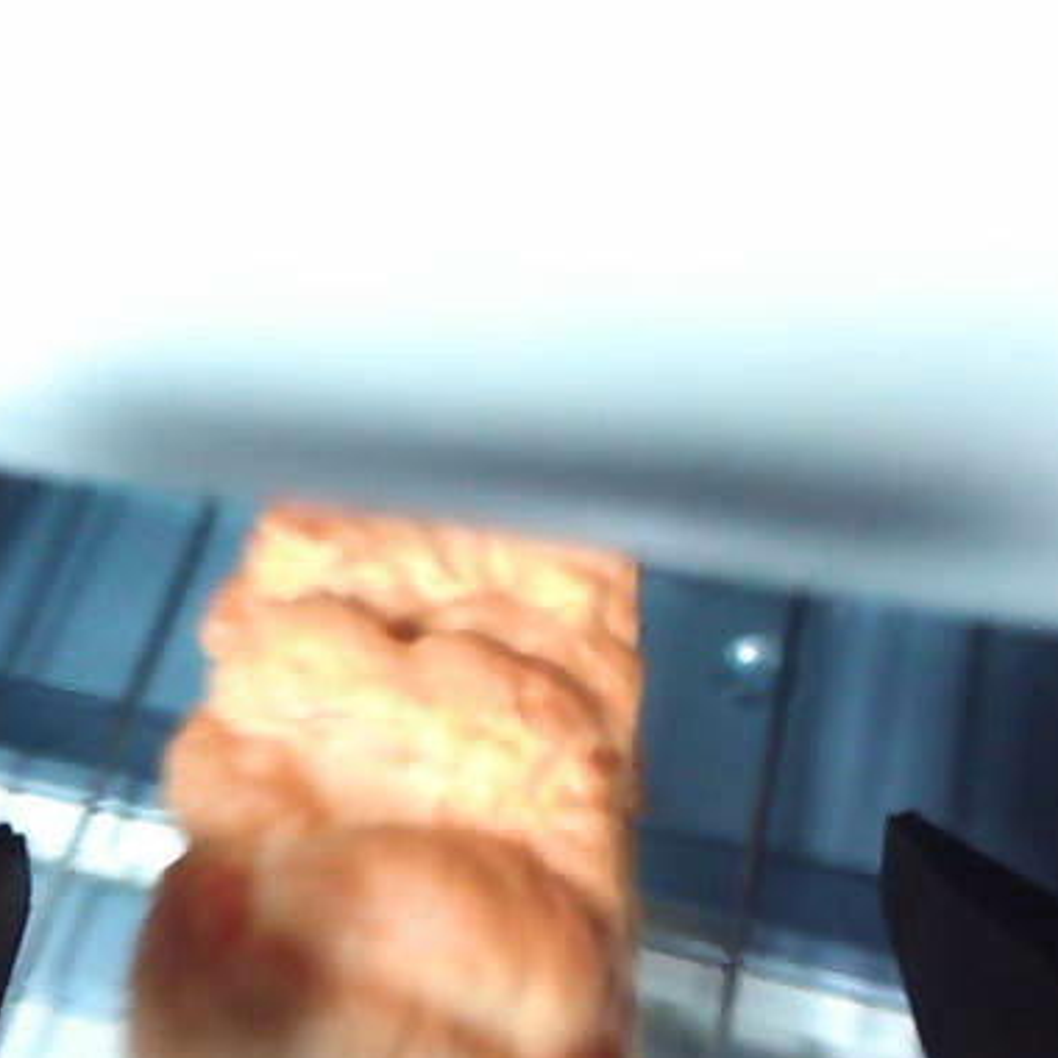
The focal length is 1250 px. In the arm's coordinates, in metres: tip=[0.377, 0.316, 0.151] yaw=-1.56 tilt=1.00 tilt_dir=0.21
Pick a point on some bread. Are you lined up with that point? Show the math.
Bread: pixel (388, 730)
Spot straight below the gripper: (463, 860)
Error right in the picture ≈ -0.005 m
Error up in the picture ≈ 0.011 m
Picture right, in the arm's axes = (cos(yaw), sin(yaw)) = (cos(-1.56), sin(-1.56)) = (0.011, -1.000)
Picture up, in the arm's axes = (-sin(yaw), cos(yaw)) = (1.000, 0.011)
Move = error right × picture right + error up × picture up = -0.005 × (0.011, -1.000) + 0.011 × (1.000, 0.011) = (0.011, 0.005) m
Goal = tip + move = (0.377, 0.316) + (0.011, 0.005) = (0.388, 0.321) m
Distance to move = √(0.011² + 0.005²) = 0.012 m
Lined up (within 0.02 m)? 0.012 < 0.02, so yes
